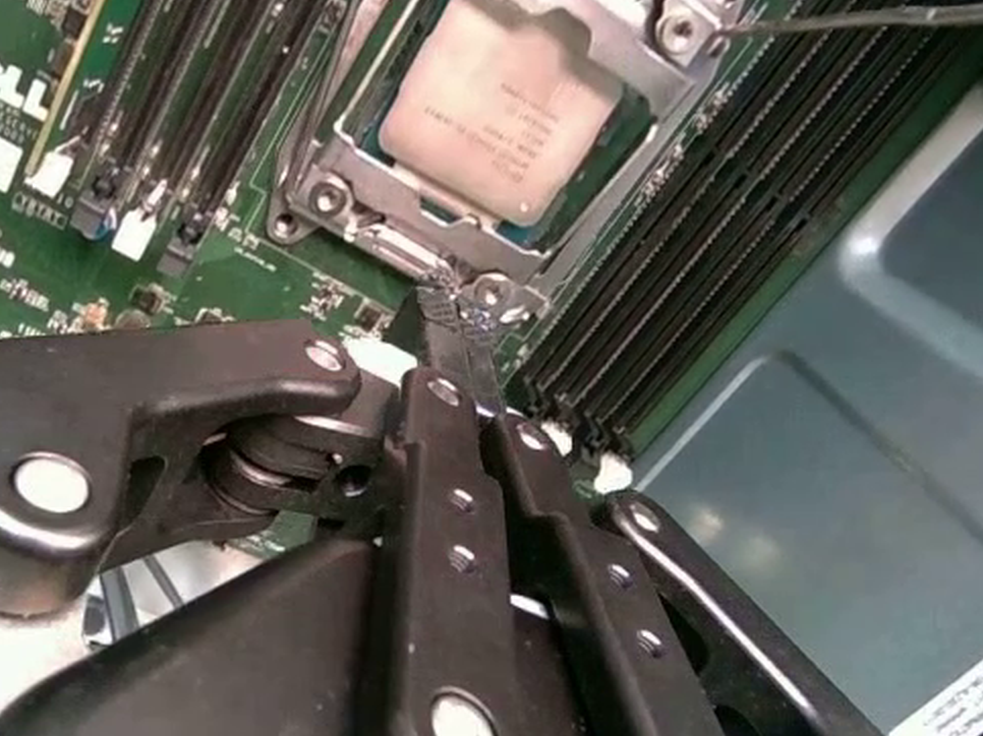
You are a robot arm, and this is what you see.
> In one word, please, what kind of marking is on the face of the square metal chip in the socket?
Text
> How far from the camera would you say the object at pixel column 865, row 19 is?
13.5 cm.
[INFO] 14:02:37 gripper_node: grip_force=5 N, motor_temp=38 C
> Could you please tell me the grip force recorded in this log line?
5 N
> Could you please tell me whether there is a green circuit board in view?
Yes, there is.
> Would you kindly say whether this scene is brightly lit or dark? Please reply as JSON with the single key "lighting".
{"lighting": "bright"}
